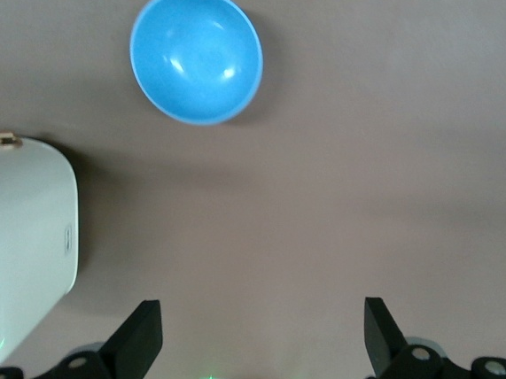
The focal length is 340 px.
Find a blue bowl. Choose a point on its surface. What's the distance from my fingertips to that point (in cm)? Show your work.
Where the fingertips would meet: pixel (264, 305), depth ≈ 16.4 cm
Blue bowl: pixel (196, 50), depth ≈ 39.8 cm
Forward = object depth - fingertip depth = 39.8 - 16.4 = 23.4 cm
Right of the fingertips ≈ -9.5 cm
Down from the fingertips ≈ -20.9 cm
Straight-line distance = sqrt(forward^2 + right^2 + down^2) = sqrt(23.4^2 + (-9.5)^2 + (-20.9)^2) = 32.8 cm
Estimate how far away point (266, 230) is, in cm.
48.8
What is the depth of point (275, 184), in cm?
46.5
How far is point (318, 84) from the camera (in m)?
0.423
